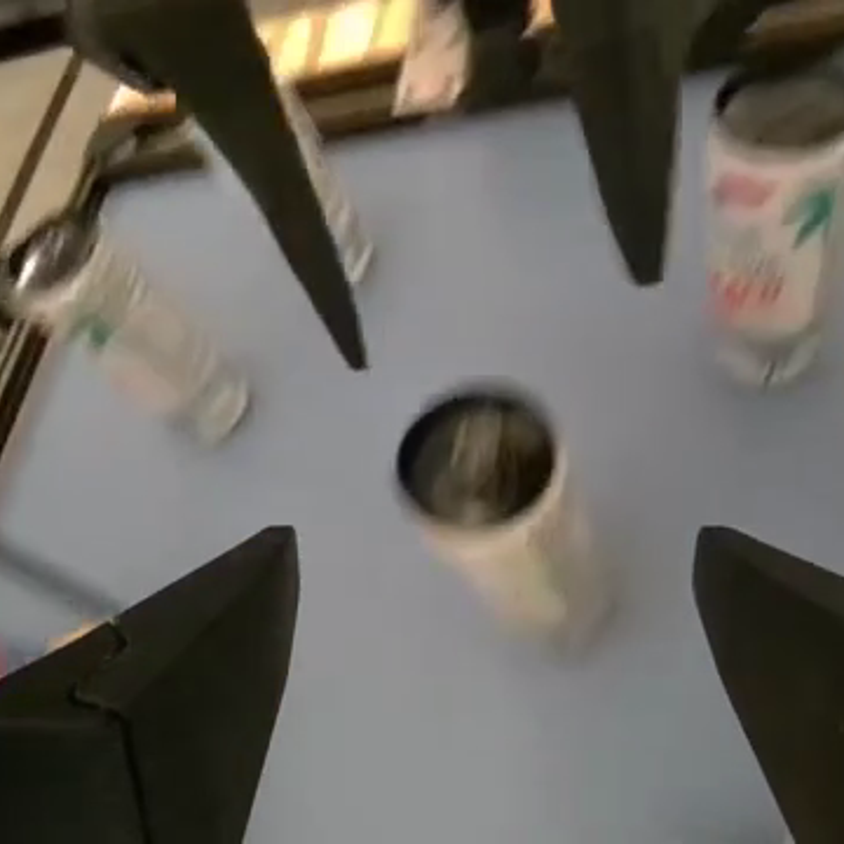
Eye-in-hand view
The width of the white can at pixel (791,109) is 4.9 cm.
